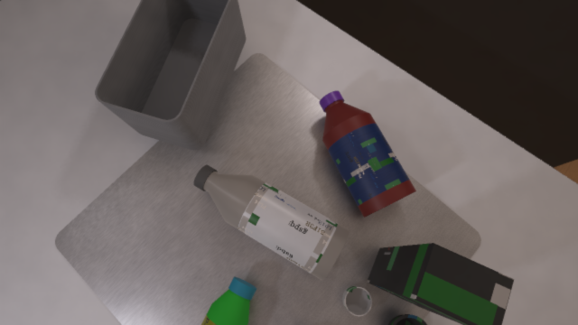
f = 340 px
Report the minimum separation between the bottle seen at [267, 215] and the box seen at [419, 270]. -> 47 mm.
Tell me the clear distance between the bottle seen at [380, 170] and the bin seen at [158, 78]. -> 134 mm.
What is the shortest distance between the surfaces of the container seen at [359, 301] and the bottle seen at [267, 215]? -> 32 mm.
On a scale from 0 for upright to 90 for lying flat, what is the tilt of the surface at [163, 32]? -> 0°.
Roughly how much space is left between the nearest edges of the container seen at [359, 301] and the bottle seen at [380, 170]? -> 80 mm.
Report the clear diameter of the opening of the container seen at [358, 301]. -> 29 mm.
